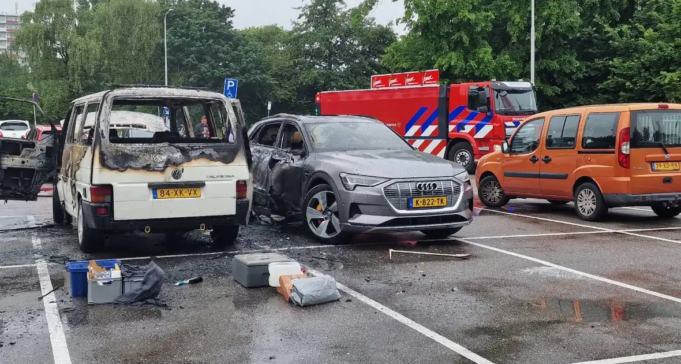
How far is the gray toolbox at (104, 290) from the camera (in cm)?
599.2
